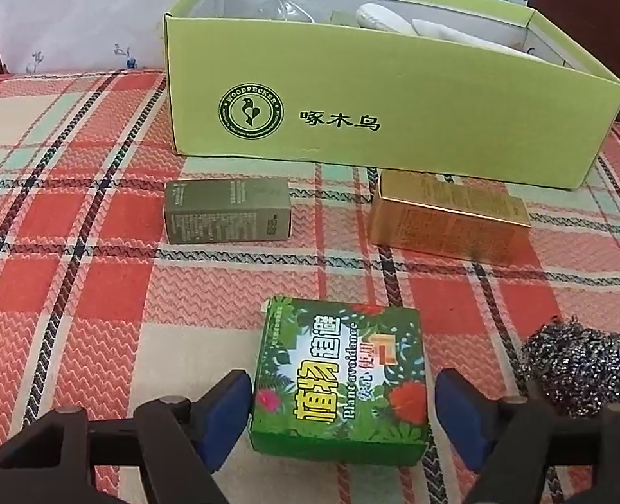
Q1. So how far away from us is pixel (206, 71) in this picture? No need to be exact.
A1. 9 inches

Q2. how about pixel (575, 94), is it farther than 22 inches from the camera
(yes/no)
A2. No

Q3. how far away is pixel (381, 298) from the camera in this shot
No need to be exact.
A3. 9 inches

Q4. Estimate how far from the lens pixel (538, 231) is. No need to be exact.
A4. 11 inches

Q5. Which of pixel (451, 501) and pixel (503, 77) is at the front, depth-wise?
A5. Pixel (451, 501)

